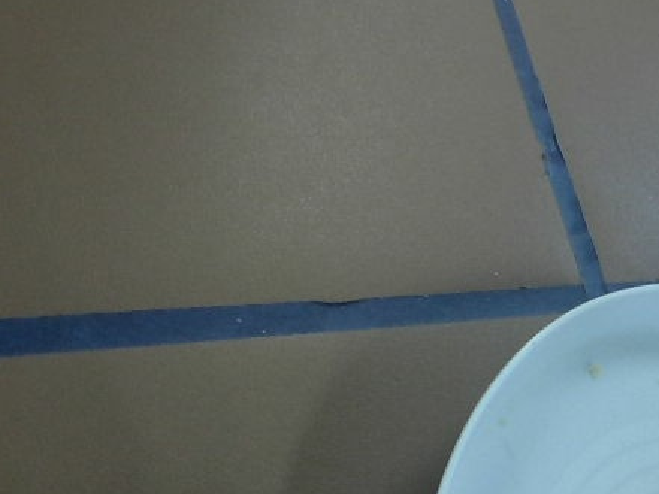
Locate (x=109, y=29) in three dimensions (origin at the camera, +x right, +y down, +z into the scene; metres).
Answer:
(-0.067, -0.067, 0.220)

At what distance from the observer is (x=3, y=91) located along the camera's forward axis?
0.200 metres

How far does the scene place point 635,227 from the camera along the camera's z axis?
254 millimetres

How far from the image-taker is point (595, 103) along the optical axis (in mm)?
275

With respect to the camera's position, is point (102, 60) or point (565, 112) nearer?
point (102, 60)

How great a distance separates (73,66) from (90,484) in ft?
0.391

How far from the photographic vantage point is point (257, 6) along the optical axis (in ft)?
0.792

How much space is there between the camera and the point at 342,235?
215 mm

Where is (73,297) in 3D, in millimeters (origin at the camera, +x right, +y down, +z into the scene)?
(-65, 13, 182)

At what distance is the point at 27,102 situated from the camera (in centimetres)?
20.1

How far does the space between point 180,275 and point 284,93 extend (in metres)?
0.073

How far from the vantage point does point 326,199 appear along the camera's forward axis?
218 millimetres

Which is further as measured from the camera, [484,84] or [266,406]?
[484,84]

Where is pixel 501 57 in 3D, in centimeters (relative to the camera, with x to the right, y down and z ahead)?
(6.7, -7.3, 26.8)

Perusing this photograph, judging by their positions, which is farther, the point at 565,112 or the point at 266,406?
the point at 565,112

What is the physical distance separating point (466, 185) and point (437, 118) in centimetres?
2.7

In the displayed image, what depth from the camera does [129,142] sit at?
20.6cm

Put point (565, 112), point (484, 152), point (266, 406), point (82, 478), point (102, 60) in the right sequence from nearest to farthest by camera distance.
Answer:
point (82, 478)
point (266, 406)
point (102, 60)
point (484, 152)
point (565, 112)

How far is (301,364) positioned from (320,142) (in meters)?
0.075

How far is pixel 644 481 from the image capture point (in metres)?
0.199

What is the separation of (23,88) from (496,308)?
155 mm

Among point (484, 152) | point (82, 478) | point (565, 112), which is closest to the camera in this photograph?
point (82, 478)

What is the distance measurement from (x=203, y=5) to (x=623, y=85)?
171mm
